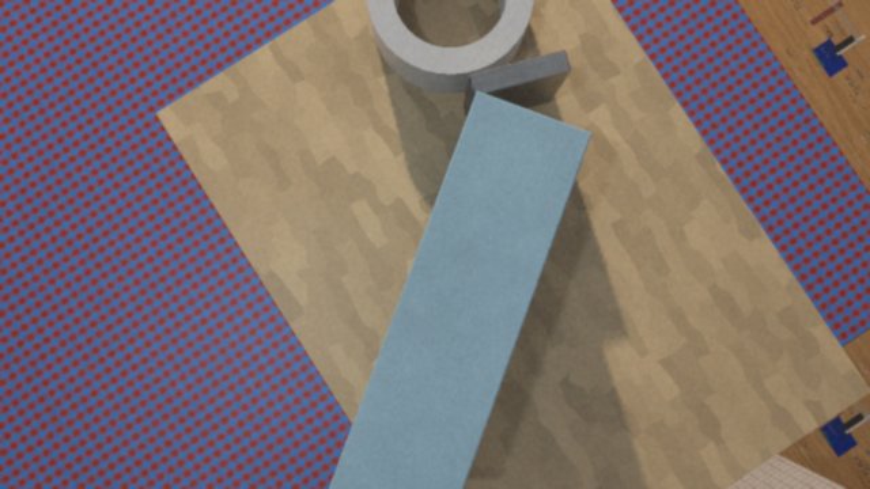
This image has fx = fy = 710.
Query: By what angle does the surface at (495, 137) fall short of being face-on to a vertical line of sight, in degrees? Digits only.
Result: 0
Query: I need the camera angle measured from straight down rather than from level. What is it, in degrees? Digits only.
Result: 3
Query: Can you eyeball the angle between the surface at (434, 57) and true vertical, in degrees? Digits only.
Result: 90
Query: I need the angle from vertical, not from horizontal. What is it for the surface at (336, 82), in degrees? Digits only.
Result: 90
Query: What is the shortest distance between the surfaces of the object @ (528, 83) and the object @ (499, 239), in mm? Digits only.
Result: 15
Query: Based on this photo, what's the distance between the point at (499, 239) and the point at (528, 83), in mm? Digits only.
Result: 126
